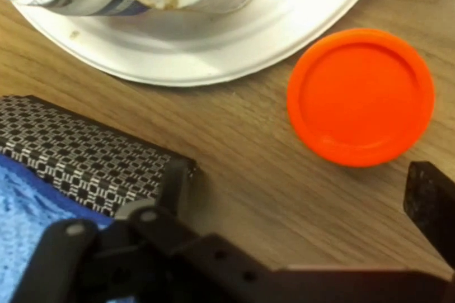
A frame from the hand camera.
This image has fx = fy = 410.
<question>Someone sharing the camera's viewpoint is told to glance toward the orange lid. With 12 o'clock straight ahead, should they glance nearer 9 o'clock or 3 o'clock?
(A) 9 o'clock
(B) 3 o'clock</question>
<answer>B</answer>
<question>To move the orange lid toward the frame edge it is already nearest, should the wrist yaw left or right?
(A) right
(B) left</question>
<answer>B</answer>
